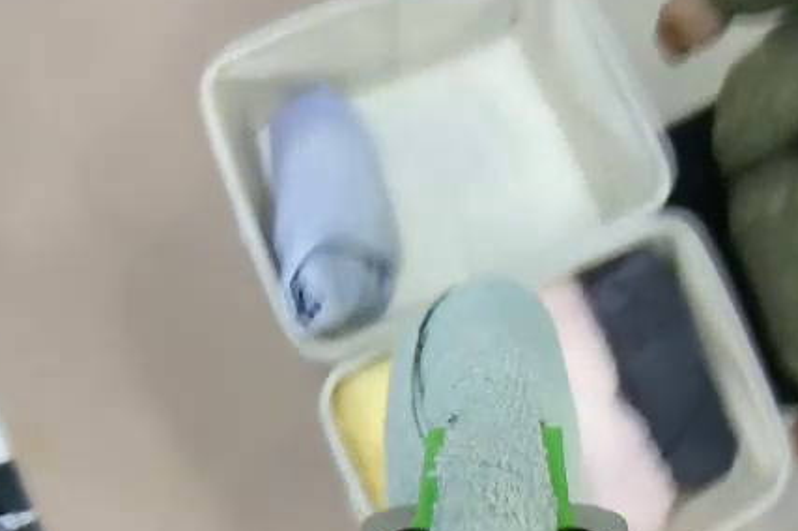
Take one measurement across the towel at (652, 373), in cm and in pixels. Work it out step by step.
Real size ≈ 7.0 cm
Edge pixels: (621, 385), (704, 355)
Size in pixels = √((704 − 621)² + (385 − 355)²) = 88 px
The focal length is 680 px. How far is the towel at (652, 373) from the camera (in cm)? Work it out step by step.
Depth = focal length × real size ÷ size in pixels = 680 × 7.0 ÷ 88 = 54.1 cm
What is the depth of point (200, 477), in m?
0.530
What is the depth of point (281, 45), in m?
0.447
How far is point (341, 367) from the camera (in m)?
0.428
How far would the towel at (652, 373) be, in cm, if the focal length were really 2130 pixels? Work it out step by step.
Depth = focal length × real size ÷ size in pixels = 2130 × 7.0 ÷ 88 = 169.4 cm
